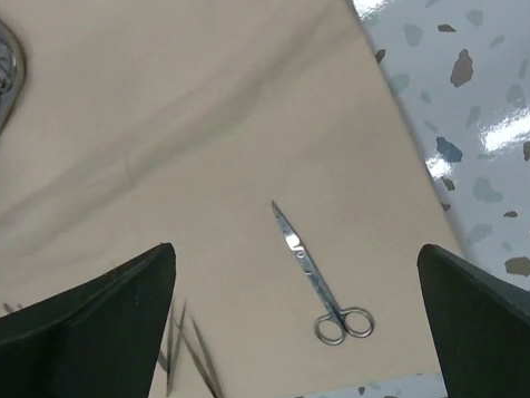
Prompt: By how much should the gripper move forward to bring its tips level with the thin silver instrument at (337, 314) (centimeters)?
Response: Still 7.9 centimeters.

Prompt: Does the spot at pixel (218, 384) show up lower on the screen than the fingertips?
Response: Yes.

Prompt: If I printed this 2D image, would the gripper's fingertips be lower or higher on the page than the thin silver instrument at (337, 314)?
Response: The gripper's fingertips are higher in the 2D image.

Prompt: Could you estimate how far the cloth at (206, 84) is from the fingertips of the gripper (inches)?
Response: About 8.4 inches from the cloth at (206, 84).

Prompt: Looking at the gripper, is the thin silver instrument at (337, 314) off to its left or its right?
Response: Confirmed: right.

